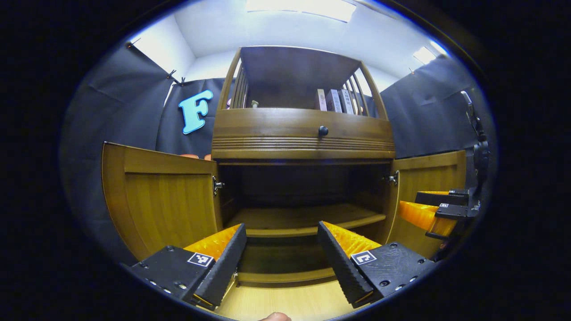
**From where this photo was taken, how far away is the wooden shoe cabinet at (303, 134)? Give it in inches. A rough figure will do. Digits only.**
13

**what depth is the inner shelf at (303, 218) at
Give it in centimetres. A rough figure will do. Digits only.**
45

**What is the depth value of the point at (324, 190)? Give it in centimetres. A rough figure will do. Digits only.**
65

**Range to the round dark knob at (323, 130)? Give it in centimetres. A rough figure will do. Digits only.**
33

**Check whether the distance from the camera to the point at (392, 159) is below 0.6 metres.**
Yes.

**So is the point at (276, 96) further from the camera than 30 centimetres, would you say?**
Yes.

